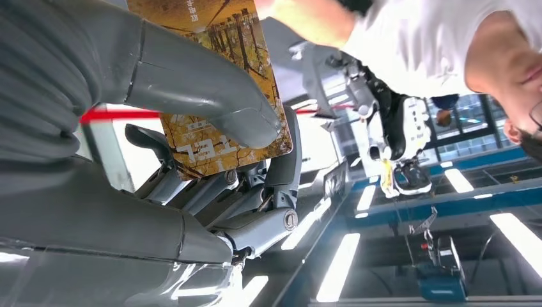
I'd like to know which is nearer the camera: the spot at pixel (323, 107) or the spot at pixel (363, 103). the spot at pixel (363, 103)
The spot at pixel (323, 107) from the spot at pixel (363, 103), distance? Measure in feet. around 5.0 feet
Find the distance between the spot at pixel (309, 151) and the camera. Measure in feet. around 19.2 feet
